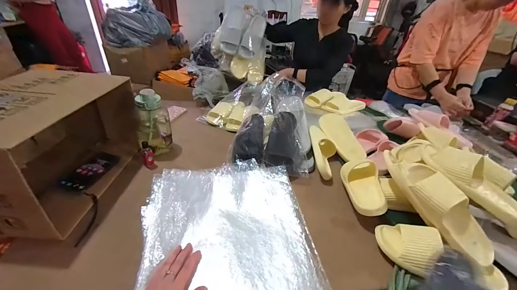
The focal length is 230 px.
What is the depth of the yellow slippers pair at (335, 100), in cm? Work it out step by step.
Endpoints: (308, 95), (363, 109)
Physical size ≈ 29.8 cm
Size in the image = √((363 - 308)² + (109 - 95)²) = 57 px
Distance from the camera = focal length · physical size / size in the image = 230 · 29.8 / 57 = 120.2 cm
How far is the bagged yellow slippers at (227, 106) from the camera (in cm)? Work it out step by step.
Endpoints: (213, 125), (259, 84)
Physical size ≈ 30.3 cm
Size in the image = √((259 - 213)² + (125 - 84)²) = 62 px
Distance from the camera = focal length · physical size / size in the image = 230 · 30.3 / 62 = 112.4 cm
